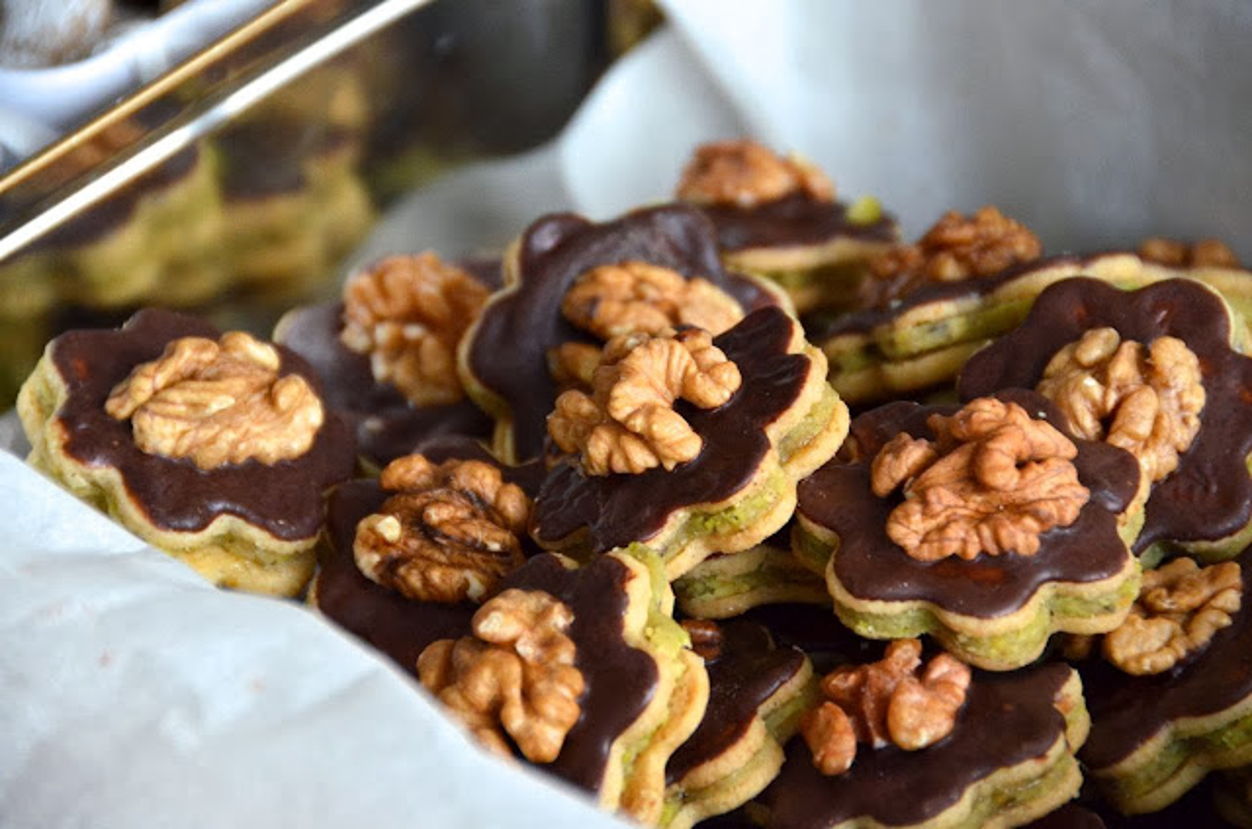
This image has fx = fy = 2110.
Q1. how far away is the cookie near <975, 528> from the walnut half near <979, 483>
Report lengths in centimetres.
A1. 0.6 centimetres.

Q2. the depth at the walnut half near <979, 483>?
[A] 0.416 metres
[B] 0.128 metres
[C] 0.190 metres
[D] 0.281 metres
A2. [D]

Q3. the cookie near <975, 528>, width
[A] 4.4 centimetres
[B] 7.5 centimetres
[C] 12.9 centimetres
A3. [A]

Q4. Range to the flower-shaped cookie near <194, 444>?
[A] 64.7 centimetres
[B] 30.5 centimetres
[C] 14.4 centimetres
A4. [B]

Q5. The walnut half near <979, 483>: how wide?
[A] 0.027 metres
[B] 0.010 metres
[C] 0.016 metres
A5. [A]

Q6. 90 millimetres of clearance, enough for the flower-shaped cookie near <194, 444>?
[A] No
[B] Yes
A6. [B]

